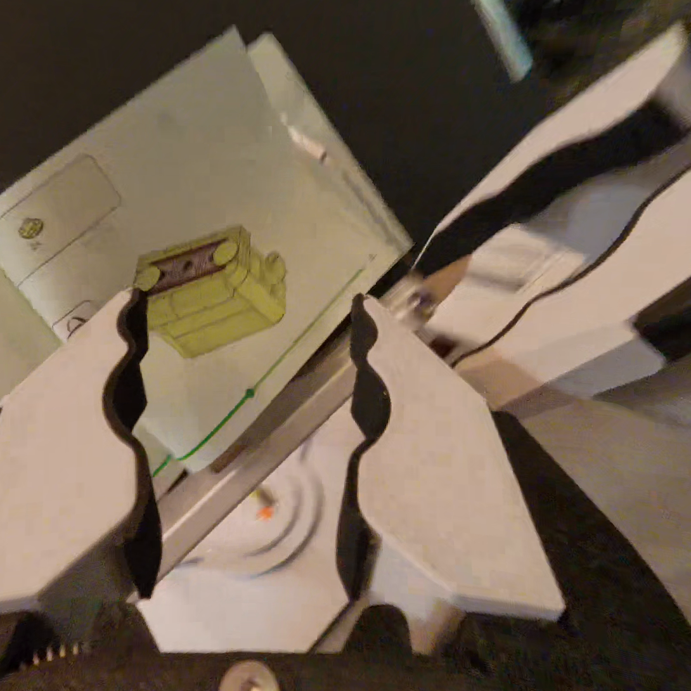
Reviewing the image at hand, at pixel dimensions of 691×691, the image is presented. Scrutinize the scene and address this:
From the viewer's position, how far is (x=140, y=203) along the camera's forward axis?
0.165m

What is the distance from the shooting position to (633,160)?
16.4 centimetres

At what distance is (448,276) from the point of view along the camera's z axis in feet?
0.740

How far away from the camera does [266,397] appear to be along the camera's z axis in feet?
0.576

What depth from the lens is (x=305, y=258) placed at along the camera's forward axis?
20.1 centimetres

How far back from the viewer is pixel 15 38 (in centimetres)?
15.2

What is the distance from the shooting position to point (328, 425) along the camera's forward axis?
36.7cm

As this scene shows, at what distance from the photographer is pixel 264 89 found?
194 millimetres

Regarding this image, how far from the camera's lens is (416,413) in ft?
0.312
